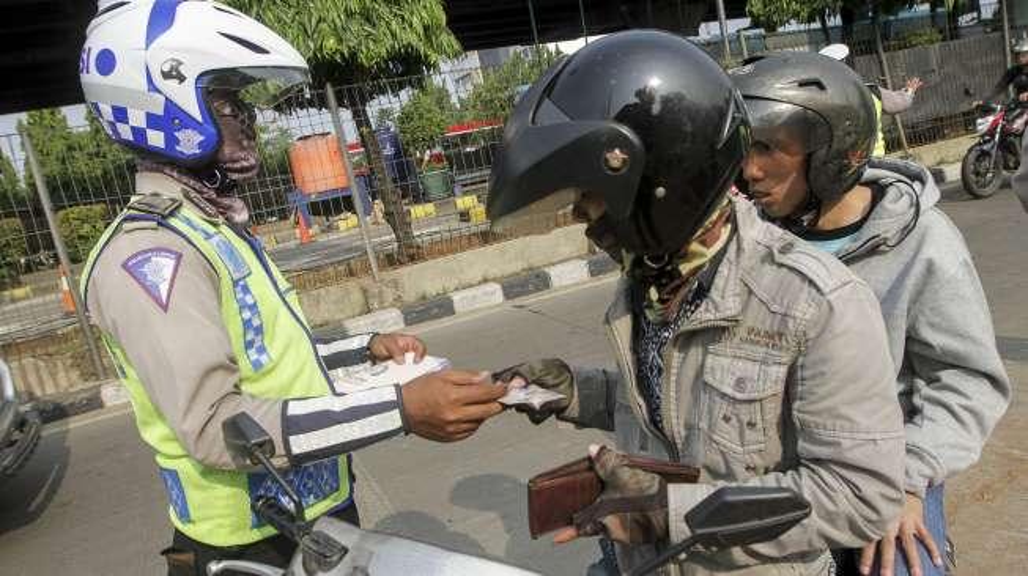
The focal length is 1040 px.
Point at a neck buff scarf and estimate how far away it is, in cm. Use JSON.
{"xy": [680, 266], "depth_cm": 136.2}
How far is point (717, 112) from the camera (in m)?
1.294
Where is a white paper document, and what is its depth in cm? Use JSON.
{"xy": [384, 373], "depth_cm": 162.8}
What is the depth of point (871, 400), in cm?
125.6
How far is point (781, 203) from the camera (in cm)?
172.2
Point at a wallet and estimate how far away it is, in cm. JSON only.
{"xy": [584, 490], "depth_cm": 121.9}
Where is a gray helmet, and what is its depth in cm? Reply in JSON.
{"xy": [813, 114], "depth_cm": 165.2}
